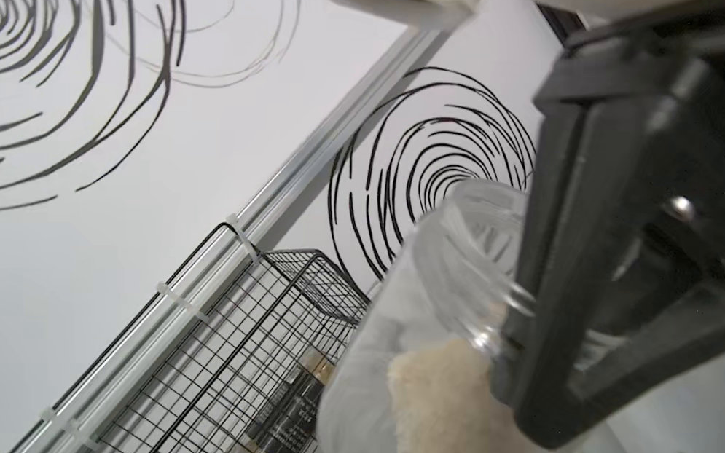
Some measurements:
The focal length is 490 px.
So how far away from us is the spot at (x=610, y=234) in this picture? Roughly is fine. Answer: 4 inches
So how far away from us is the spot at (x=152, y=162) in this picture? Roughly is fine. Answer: 18 inches
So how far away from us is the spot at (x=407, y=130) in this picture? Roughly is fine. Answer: 23 inches
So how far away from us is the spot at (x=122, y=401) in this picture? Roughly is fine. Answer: 17 inches
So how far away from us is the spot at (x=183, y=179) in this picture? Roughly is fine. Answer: 19 inches
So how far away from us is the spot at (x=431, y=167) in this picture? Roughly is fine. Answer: 24 inches
